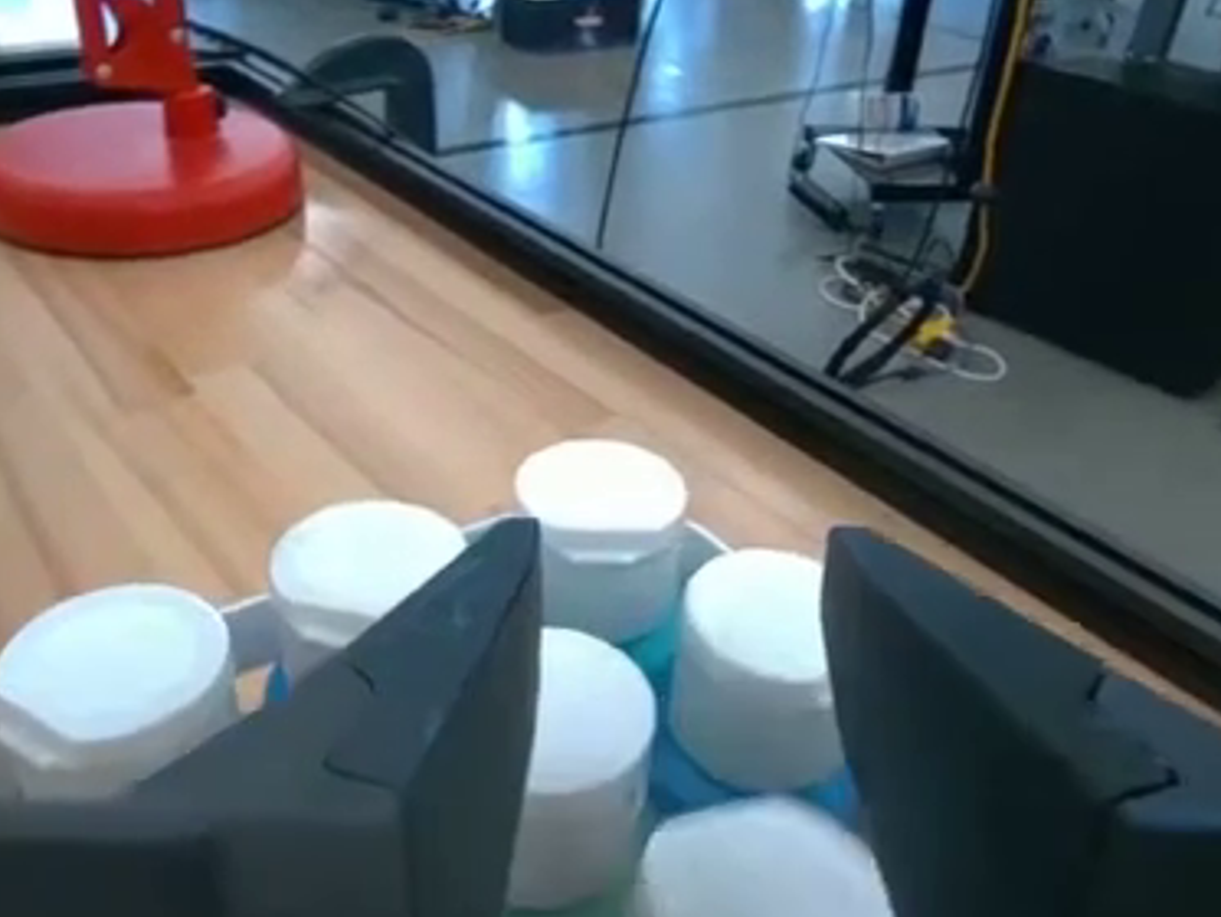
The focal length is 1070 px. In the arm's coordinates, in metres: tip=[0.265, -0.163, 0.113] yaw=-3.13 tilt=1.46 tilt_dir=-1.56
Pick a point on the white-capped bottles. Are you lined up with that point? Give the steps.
White-capped bottles: at (607, 505)
Where the gripper would land if lowered straight down: (682, 794)
Gap right in the picture ≈ -0.009 m
Gap up in the picture ≈ 0.047 m
Picture right, in the arm's axes = (cos(yaw), sin(yaw)) = (cos(-3.13), sin(-3.13)) = (-1.000, -0.012)
Picture up, in the arm's axes = (-sin(yaw), cos(yaw)) = (0.012, -1.000)
Move = gap right × picture right + gap up × picture up = -0.009 × (-1.000, -0.012) + 0.047 × (0.012, -1.000) = (0.010, -0.047) m
New position = tip + move = (0.265, -0.163) + (0.010, -0.047) = (0.275, -0.210) m
Distance to move = √(0.010² + (-0.047)²) = 0.048 m
Lined up (within 0.02 m)? 0.048 ≥ 0.02, so no
